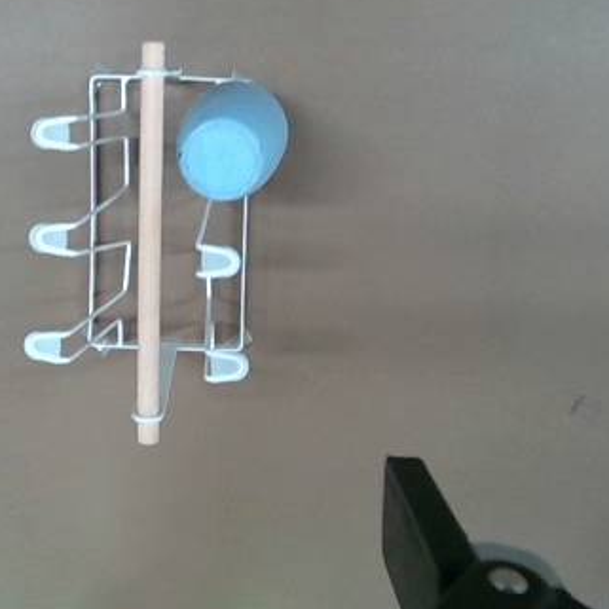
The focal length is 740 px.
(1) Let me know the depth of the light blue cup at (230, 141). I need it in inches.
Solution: 17.7 inches, roughly.
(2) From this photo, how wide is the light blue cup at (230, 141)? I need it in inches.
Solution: The light blue cup at (230, 141): about 2.7 inches.
